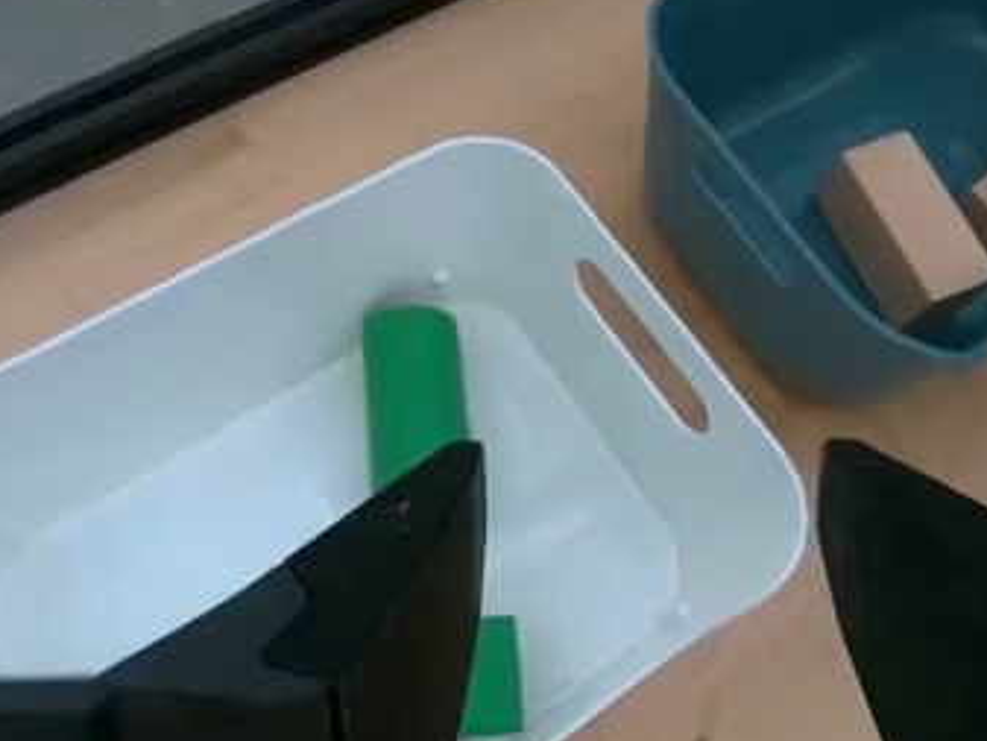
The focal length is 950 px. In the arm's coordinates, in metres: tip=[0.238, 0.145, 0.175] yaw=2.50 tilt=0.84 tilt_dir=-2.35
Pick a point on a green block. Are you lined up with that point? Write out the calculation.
Green block: pixel (496, 698)
Where the gripper would land, going straight down: (505, 680)
Offset right in the picture: about -0.002 m
Offset up in the picture: about -0.004 m
Picture right, in the arm's axes = (cos(yaw), sin(yaw)) = (cos(2.50), sin(2.50)) = (-0.801, 0.598)
Picture up, in the arm's axes = (-sin(yaw), cos(yaw)) = (-0.598, -0.801)
Move = offset right * picture right + offset up * picture up = -0.002 * (-0.801, 0.598) + (-0.004) * (-0.598, -0.801) = (0.004, 0.002) m
New position = tip + move = (0.238, 0.145) + (0.004, 0.002) = (0.242, 0.147) m
Length of the move = sqrt(0.004^2 + 0.002^2) = 0.004 m
Lined up (within 0.02 m)? 0.004 < 0.02, so yes
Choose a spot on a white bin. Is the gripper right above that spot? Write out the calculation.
White bin: pixel (39, 516)
Where the gripper would land, going straight down: (505, 680)
Offset right in the picture: about -0.132 m
Offset up in the picture: about 0.043 m
Picture right, in the arm's axes = (cos(yaw), sin(yaw)) = (cos(2.50), sin(2.50)) = (-0.801, 0.598)
Picture up, in the arm's axes = (-sin(yaw), cos(yaw)) = (-0.598, -0.801)
Move = offset right * picture right + offset up * picture up = -0.132 * (-0.801, 0.598) + 0.043 * (-0.598, -0.801) = (0.080, -0.113) m
New position = tip + move = (0.238, 0.145) + (0.080, -0.113) = (0.318, 0.032) m
Length of the move = sqrt(0.080^2 + (-0.113)^2) = 0.138 m
Lined up (within 0.02 m)? 0.138 >= 0.02, so no
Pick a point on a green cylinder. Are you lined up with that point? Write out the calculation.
Green cylinder: pixel (411, 332)
Where the gripper would land, going straight down: (505, 680)
Offset right in the picture: about -0.031 m
Offset up in the picture: about 0.100 m
Picture right, in the arm's axes = (cos(yaw), sin(yaw)) = (cos(2.50), sin(2.50)) = (-0.801, 0.598)
Picture up, in the arm's axes = (-sin(yaw), cos(yaw)) = (-0.598, -0.801)
Move = offset right * picture right + offset up * picture up = -0.031 * (-0.801, 0.598) + 0.100 * (-0.598, -0.801) = (-0.035, -0.099) m
New position = tip + move = (0.238, 0.145) + (-0.035, -0.099) = (0.203, 0.046) m
Length of the move = sqrt((-0.035)^2 + (-0.099)^2) = 0.105 m
Lined up (within 0.02 m)? 0.105 >= 0.02, so no
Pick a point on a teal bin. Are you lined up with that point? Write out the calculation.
Teal bin: pixel (924, 16)
Where the gripper would land, going straight down: (505, 680)
Offset right in the picture: about 0.164 m
Offset up in the picture: about 0.261 m
Picture right, in the arm's axes = (cos(yaw), sin(yaw)) = (cos(2.50), sin(2.50)) = (-0.801, 0.598)
Picture up, in the arm's axes = (-sin(yaw), cos(yaw)) = (-0.598, -0.801)
Move = offset right * picture right + offset up * picture up = 0.164 * (-0.801, 0.598) + 0.261 * (-0.598, -0.801) = (-0.287, -0.111) m
New position = tip + move = (0.238, 0.145) + (-0.287, -0.111) = (-0.049, 0.034) m
Length of the move = sqrt((-0.287)^2 + (-0.111)^2) = 0.308 m
Lined up (within 0.02 m)? 0.308 >= 0.02, so no
